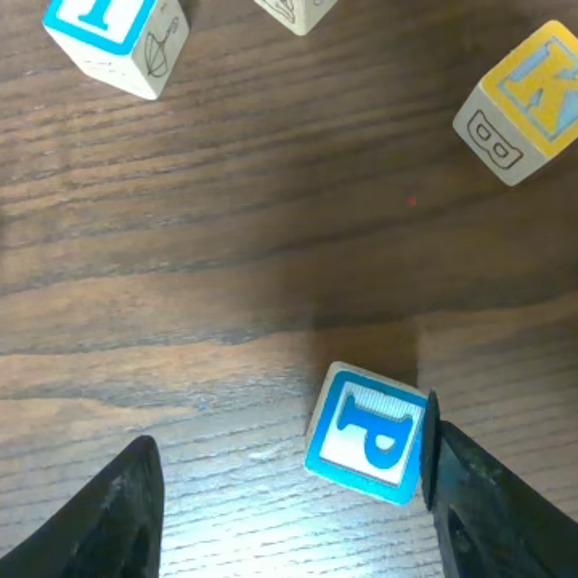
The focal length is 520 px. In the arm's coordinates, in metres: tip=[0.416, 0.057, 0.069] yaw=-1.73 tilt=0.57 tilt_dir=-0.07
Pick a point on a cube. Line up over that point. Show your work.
Cube: at (363, 439)
Where the gripper would land: (296, 424)
Error right in the image ≈ 0.019 m
Error up in the image ≈ 0.000 m
Image right, in the arm's axes = (cos(yaw), sin(yaw)) = (cos(-1.73), sin(-1.73)) = (-0.159, -0.987)
Image up, in the arm's axes = (-sin(yaw), cos(yaw)) = (0.987, -0.159)
Move = error right × image right + error up × image up = 0.019 × (-0.159, -0.987) + 0.000 × (0.987, -0.159) = (-0.003, -0.019) m
New position = tip + move = (0.416, 0.057) + (-0.003, -0.019) = (0.413, 0.038) m
Length of the move = √((-0.003)² + (-0.019)²) = 0.019 m
Lined up to begin with (within 0.02 m)? 0.019 < 0.02, so yes
